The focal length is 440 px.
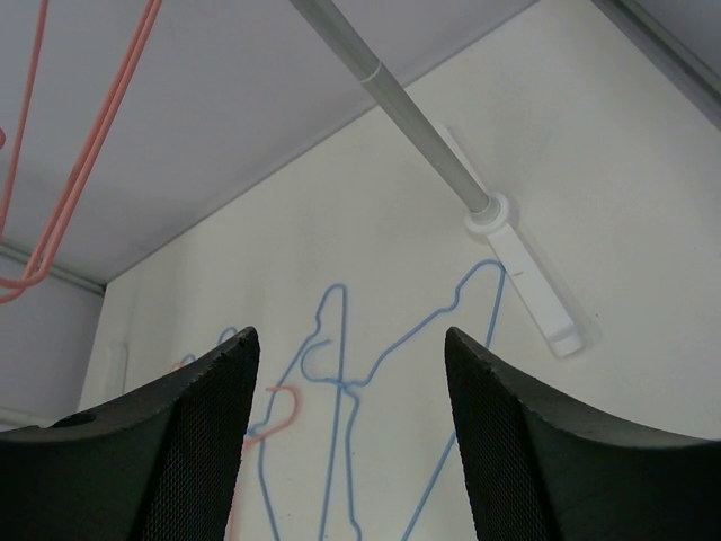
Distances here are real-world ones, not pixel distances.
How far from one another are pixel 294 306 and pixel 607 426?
603mm

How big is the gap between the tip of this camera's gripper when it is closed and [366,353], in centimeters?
40.7

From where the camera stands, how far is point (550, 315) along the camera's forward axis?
423 mm

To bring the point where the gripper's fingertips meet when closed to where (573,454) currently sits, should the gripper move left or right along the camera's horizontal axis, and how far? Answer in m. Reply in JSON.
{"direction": "right", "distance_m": 0.034}

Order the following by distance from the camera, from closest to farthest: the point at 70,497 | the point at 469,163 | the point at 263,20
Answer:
the point at 70,497
the point at 469,163
the point at 263,20

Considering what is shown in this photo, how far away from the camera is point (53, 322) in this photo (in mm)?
969

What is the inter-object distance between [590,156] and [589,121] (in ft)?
0.172

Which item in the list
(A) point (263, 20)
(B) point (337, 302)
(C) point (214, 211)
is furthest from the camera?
(C) point (214, 211)

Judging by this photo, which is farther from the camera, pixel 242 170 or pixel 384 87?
pixel 242 170

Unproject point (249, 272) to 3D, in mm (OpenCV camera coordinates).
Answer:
(-190, -3, 759)

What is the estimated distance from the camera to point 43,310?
961 millimetres

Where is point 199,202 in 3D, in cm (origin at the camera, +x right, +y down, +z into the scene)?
(-33.6, -15.1, 92.3)

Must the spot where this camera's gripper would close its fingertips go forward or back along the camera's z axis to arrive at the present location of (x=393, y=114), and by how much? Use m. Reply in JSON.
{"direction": "forward", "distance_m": 0.230}

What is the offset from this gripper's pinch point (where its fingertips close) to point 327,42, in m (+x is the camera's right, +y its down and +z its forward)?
(-0.021, -0.191, 0.175)

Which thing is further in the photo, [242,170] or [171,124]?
[242,170]

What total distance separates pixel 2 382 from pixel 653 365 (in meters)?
1.062

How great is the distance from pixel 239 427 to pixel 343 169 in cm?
65.5

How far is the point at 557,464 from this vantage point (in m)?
0.067

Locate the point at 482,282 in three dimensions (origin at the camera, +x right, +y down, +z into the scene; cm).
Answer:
(13.9, 0.9, 50.1)

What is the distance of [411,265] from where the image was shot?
1.866 ft

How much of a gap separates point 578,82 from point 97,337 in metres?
1.022

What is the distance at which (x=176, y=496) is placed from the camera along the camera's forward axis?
0.080m

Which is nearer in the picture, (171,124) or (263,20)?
(263,20)

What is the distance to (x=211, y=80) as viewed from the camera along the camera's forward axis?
2.367ft

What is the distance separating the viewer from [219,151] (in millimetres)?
831

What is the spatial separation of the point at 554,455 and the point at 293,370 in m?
0.558

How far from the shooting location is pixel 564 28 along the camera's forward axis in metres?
0.603
